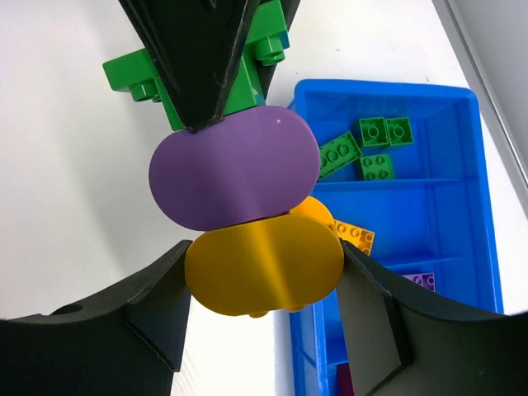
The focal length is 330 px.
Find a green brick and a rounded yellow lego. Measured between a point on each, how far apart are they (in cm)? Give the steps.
Green brick: at (340, 152), depth ~ 36.1 cm
Rounded yellow lego: at (253, 268), depth ~ 12.2 cm
Offset across the image ~ 11.6 cm
Depth offset = 36.1 - 12.2 = 23.9 cm
Straight-line distance = sqrt(offset across the image**2 + depth offset**2) = sqrt(11.6**2 + 23.9**2) = 26.6 cm
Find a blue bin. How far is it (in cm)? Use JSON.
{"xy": [427, 216], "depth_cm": 39.2}
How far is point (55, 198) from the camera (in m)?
0.30
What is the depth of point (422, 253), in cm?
37.7
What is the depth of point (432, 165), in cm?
38.1
